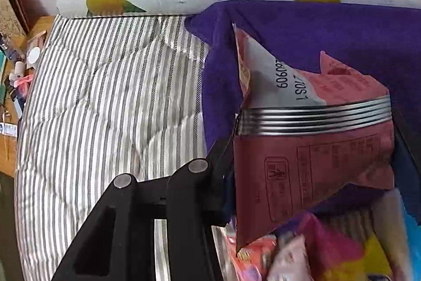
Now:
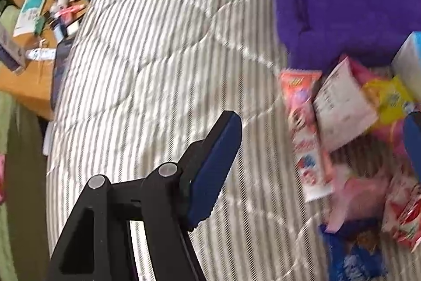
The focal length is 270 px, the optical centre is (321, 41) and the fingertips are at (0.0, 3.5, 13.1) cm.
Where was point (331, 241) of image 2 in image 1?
out of view
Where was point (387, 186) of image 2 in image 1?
out of view
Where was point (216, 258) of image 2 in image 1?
out of view
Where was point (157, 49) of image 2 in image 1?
[89, 193]
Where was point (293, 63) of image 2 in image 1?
[239, 231]
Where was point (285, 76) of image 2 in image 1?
[232, 242]
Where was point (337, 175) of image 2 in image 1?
out of view
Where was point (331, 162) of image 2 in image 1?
out of view
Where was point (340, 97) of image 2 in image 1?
out of view
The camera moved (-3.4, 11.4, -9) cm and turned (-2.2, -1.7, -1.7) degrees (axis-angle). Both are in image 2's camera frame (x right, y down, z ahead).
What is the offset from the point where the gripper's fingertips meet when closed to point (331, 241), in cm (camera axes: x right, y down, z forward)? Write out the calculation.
Match in image 1: out of view, so can't triangulate
Estimated depth ≈ 17.5 cm
Right of the camera ≈ 0.8 cm
Down from the camera ≈ 16.2 cm
Offset = (right, down, depth) - fingertips = (0.8, 16.2, 17.5) - (0.0, 3.5, 13.1) = (0.8, 12.7, 4.4) cm
Is that point where the fingertips would close? no
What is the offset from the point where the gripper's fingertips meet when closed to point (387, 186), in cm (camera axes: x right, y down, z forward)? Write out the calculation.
Match in image 1: out of view, so can't triangulate
Estimated depth ≈ 19.6 cm
Right of the camera ≈ 5.5 cm
Down from the camera ≈ 12.0 cm
Offset = (right, down, depth) - fingertips = (5.5, 12.0, 19.6) - (0.0, 3.5, 13.1) = (5.5, 8.5, 6.5) cm
Is that point where the fingertips would close? no
